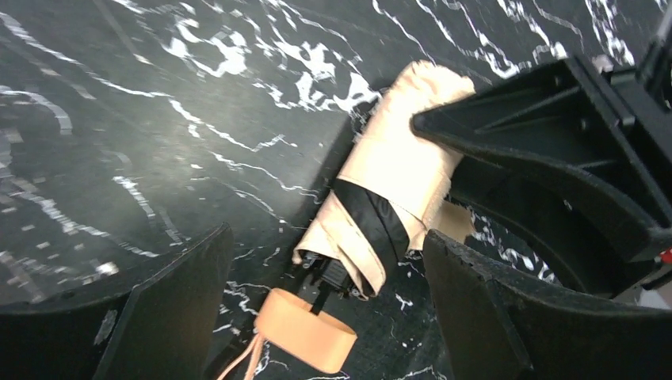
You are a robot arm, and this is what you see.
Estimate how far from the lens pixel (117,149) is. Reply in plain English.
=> Pixel (117,149) has a depth from the camera of 17.8 centimeters.
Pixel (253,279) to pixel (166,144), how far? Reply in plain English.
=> The distance separating pixel (253,279) and pixel (166,144) is roughly 9.1 centimeters.
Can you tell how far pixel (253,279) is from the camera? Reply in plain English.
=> The distance between the lens and pixel (253,279) is 20.4 centimeters.
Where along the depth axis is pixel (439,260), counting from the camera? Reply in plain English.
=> From the lens, pixel (439,260) is about 12.5 centimeters away.
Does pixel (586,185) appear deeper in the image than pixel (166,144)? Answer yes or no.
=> No.
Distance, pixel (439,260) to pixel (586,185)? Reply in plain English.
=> Pixel (586,185) lies at a distance from pixel (439,260) of about 6.8 centimeters.
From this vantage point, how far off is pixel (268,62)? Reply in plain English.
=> The estimated depth of pixel (268,62) from the camera is 20.7 centimeters.
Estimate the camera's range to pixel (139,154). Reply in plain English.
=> From the look of it, pixel (139,154) is 18.2 centimeters from the camera.
